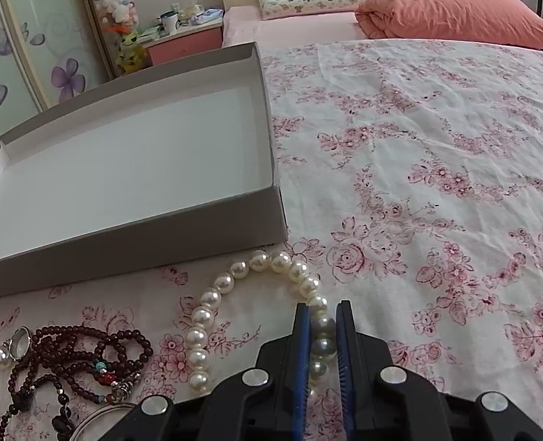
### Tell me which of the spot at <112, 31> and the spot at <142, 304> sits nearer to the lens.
spot at <142, 304>

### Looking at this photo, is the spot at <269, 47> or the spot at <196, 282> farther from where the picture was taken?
spot at <269, 47>

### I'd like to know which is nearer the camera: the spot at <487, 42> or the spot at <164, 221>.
spot at <164, 221>

